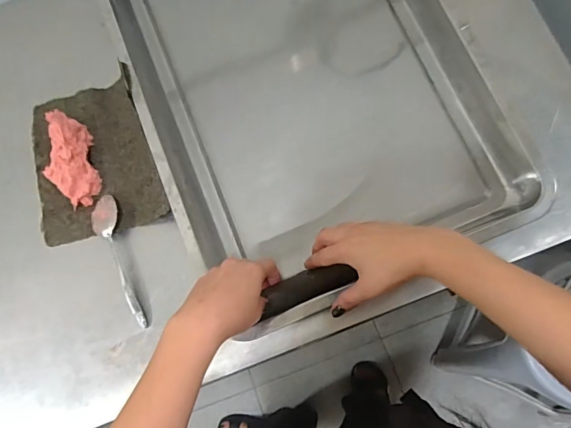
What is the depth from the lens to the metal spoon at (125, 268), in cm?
53.1
